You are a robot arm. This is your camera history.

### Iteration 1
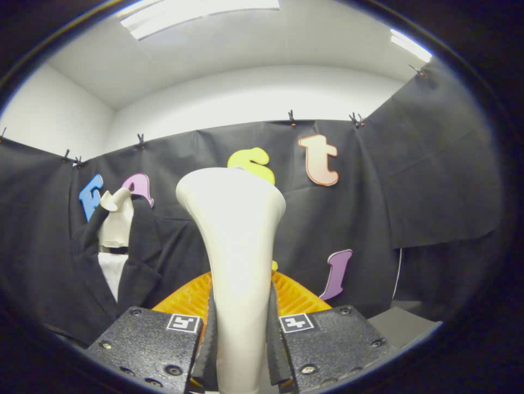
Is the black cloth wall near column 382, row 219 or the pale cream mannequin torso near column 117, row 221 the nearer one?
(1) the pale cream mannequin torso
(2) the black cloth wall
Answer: (1)
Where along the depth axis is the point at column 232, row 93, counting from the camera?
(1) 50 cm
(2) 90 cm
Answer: (2)

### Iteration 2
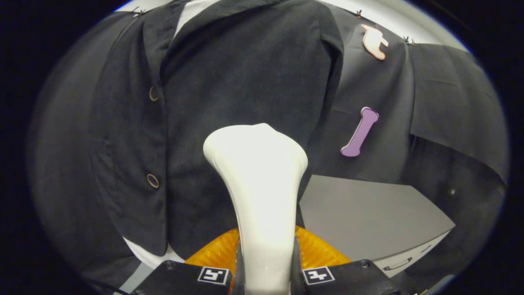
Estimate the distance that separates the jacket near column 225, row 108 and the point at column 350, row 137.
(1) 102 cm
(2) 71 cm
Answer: (2)
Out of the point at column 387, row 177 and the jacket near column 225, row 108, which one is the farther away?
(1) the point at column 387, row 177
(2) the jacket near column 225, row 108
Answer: (1)
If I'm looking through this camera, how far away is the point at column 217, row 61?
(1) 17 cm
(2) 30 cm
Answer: (1)

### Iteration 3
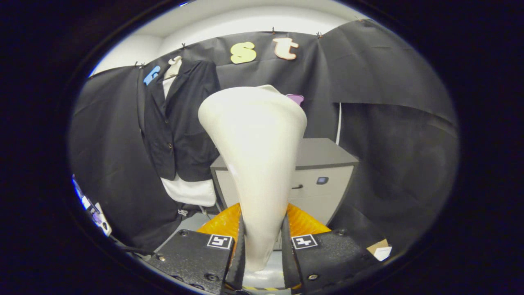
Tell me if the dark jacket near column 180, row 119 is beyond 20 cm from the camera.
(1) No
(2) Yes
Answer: (2)
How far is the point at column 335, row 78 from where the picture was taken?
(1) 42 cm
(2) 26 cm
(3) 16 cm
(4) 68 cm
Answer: (4)
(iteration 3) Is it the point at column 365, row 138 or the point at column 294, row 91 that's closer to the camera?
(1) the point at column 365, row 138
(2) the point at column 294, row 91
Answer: (1)
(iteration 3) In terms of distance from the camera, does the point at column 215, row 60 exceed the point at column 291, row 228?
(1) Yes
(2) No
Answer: (1)
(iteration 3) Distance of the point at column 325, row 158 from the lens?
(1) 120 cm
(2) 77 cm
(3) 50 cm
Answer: (3)
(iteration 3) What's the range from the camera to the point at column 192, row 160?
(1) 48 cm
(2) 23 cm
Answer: (1)
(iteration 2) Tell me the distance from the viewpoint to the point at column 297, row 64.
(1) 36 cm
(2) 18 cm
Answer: (2)
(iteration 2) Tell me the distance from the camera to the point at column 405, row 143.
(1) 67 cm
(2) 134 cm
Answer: (1)
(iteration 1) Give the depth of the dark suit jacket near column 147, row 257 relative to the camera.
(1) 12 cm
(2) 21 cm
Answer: (2)
